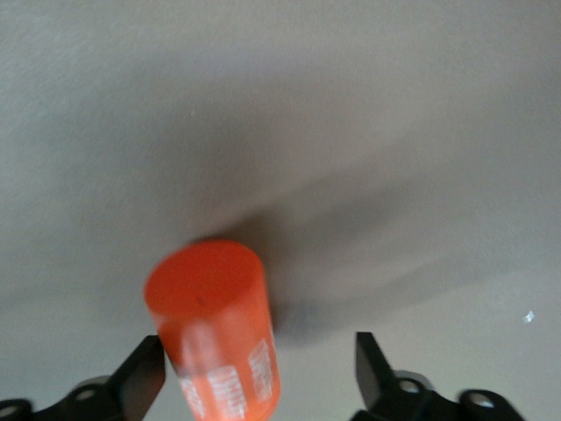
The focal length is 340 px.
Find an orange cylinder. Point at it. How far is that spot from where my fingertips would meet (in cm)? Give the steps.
Where the fingertips would meet: pixel (261, 342), depth ≈ 16.4 cm
Orange cylinder: pixel (205, 294), depth ≈ 12.0 cm
Ahead = object depth − fingertip depth = 12.0 − 16.4 = -4.4 cm
Right of the fingertips ≈ -1.7 cm
Down from the fingertips ≈ -3.4 cm
Total distance = √(ahead² + right² + down²) = √((-4.4)² + (-1.7)² + (-3.4)²) = 5.8 cm
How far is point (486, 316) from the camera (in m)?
0.177
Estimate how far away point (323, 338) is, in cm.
18.3
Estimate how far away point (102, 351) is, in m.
0.185
